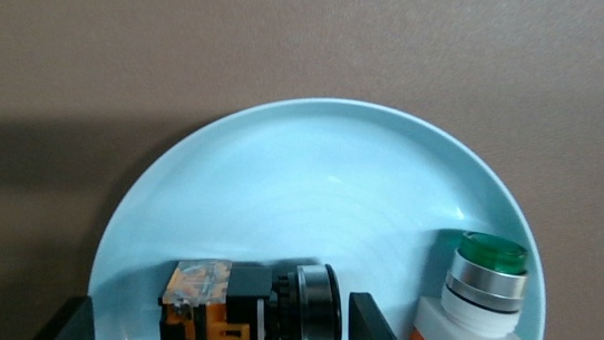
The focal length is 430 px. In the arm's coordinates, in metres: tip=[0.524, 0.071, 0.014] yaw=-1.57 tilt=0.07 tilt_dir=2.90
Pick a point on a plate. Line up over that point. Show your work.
Plate: at (354, 186)
Spot straight below the gripper: (224, 303)
Gap right in the picture ≈ 0.054 m
Gap up in the picture ≈ 0.038 m
Picture right, in the arm's axes = (cos(yaw), sin(yaw)) = (cos(-1.57), sin(-1.57)) = (0.001, -1.000)
Picture up, in the arm's axes = (-sin(yaw), cos(yaw)) = (1.000, 0.001)
Move = gap right × picture right + gap up × picture up = 0.054 × (0.001, -1.000) + 0.038 × (1.000, 0.001) = (0.038, -0.054) m
Goal = tip + move = (0.524, 0.071) + (0.038, -0.054) = (0.562, 0.017) m
Length of the move = √(0.038² + (-0.054)²) = 0.066 m
Lined up already (within 0.02 m)? 0.066 ≥ 0.02, so no
